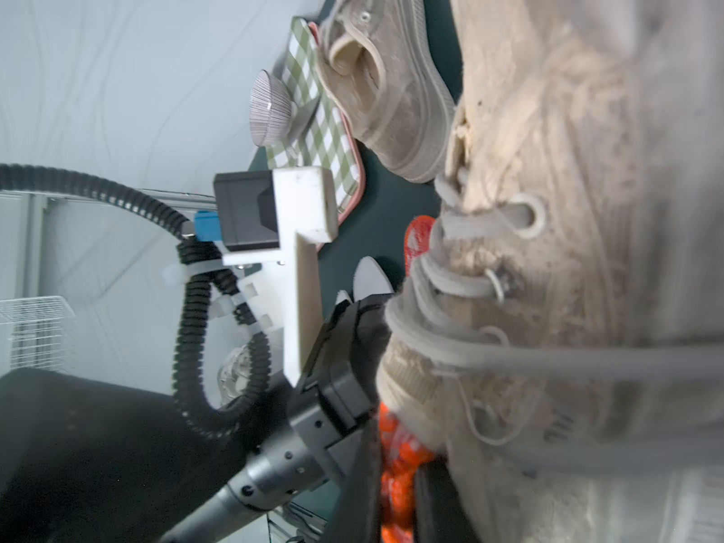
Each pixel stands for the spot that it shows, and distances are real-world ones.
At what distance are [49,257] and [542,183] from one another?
90.9 cm

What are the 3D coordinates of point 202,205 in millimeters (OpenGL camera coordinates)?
(-398, 156, -805)

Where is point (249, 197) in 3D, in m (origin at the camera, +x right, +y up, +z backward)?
(-0.047, 0.030, -0.135)

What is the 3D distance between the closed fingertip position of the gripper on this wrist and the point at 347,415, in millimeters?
33

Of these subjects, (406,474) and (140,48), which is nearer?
(406,474)

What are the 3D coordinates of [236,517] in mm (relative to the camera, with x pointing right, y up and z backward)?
(-64, -119, -166)

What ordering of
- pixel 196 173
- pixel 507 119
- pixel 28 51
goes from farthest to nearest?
pixel 196 173 > pixel 28 51 > pixel 507 119

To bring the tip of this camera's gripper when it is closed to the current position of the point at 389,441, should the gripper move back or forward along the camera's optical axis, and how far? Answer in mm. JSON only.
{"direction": "back", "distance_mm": 23}

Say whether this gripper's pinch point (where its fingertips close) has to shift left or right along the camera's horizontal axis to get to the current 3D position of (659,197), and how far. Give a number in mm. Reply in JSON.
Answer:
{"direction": "right", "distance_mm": 44}

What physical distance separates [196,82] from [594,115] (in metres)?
0.661

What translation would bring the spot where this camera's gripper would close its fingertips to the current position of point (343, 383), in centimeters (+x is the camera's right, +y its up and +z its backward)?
(-1.6, 0.9, -2.6)

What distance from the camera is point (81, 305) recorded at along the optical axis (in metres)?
0.696

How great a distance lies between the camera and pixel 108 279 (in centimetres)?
72.0

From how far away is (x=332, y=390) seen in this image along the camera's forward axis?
12.3 cm

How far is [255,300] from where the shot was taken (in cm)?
15.1

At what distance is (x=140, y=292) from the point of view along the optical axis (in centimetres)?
74.7

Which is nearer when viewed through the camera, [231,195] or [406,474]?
[406,474]

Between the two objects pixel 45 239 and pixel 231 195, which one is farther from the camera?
pixel 45 239

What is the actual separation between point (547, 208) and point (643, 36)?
30 millimetres

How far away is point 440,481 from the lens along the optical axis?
62 millimetres

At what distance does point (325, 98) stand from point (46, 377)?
1.323 ft

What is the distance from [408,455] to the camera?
69 mm

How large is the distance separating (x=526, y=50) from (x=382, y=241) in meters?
0.297

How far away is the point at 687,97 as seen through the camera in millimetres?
45

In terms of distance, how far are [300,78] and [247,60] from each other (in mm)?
116

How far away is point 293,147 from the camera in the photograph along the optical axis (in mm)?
509

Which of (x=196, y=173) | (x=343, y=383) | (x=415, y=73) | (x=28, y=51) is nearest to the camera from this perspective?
(x=343, y=383)
